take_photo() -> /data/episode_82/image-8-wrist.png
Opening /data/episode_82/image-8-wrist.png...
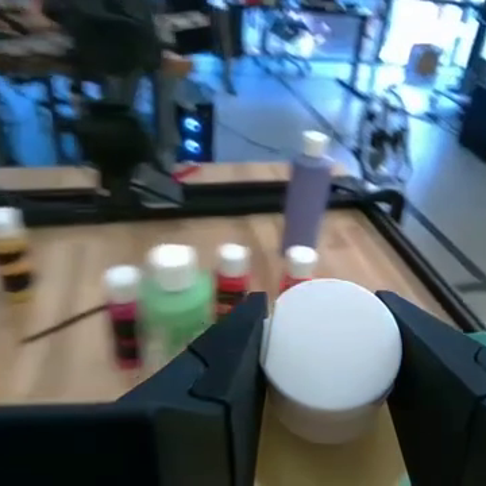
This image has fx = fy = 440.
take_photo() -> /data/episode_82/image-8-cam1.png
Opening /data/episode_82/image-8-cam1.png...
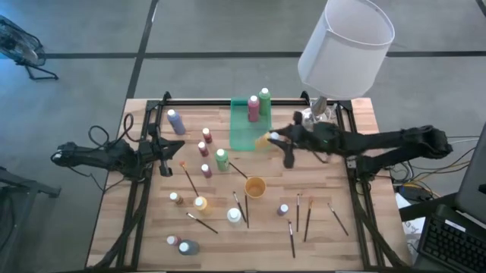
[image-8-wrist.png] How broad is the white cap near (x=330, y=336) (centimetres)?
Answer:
2.6 cm
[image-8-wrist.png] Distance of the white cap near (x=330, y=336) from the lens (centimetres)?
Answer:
8.6 cm
